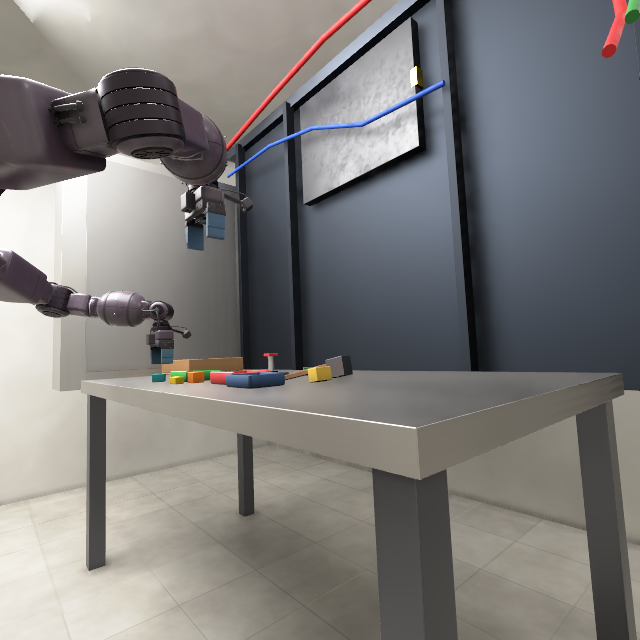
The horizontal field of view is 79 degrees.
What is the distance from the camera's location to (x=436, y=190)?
1396mm

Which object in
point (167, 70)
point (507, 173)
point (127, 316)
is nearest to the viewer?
point (507, 173)

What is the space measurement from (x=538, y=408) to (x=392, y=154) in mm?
1195

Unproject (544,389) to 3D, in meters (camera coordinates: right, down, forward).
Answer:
(0.369, 0.114, 0.640)

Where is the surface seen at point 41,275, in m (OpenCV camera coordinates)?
(-0.869, -0.139, 1.215)

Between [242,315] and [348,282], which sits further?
[242,315]

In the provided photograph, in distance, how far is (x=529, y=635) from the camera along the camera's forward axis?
3.631 feet

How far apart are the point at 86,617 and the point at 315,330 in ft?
4.367

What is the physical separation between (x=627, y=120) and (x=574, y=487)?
151.0cm

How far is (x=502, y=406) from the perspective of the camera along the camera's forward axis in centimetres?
49.6

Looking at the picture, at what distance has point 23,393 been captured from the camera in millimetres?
2433

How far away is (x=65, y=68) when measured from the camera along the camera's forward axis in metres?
2.351

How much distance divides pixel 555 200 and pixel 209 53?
84.61 inches

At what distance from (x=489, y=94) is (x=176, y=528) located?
224.2cm

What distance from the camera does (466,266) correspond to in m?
1.247

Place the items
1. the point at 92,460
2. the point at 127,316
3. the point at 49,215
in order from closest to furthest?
the point at 127,316 < the point at 92,460 < the point at 49,215

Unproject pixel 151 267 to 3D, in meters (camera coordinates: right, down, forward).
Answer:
(-0.901, -0.281, 2.081)

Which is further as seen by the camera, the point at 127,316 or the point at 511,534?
the point at 511,534

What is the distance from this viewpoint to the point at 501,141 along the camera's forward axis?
1223mm

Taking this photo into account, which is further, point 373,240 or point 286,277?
point 286,277

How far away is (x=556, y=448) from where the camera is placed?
1.801 meters

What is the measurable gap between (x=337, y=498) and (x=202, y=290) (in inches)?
55.80

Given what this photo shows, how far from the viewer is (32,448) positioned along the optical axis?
243.7 centimetres
